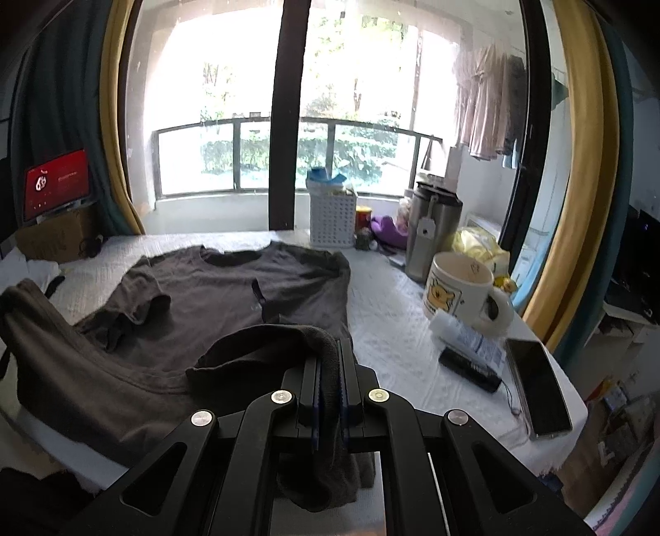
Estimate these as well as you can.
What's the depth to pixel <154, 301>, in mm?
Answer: Looks like 302 millimetres.
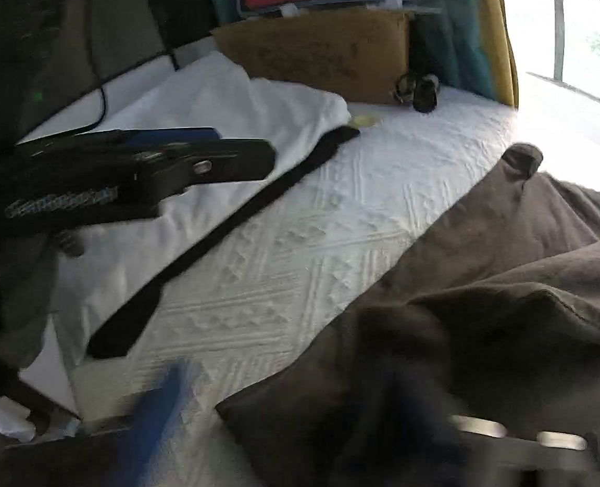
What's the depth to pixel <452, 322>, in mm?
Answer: Looks like 119 millimetres.
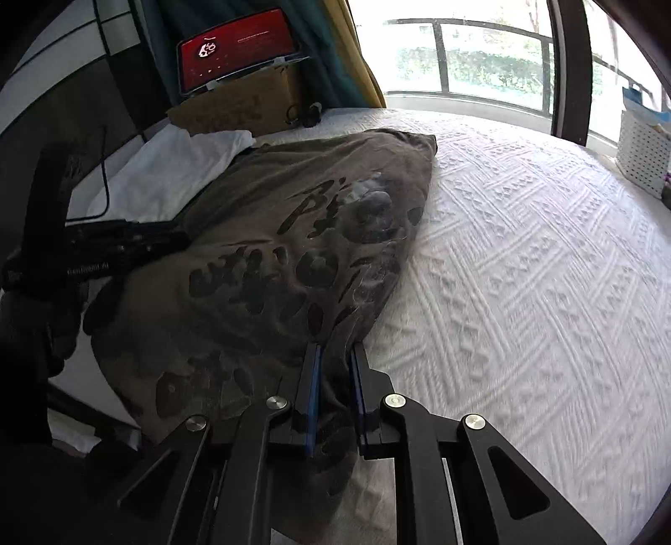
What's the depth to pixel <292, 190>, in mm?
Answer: Looks like 205 millimetres.
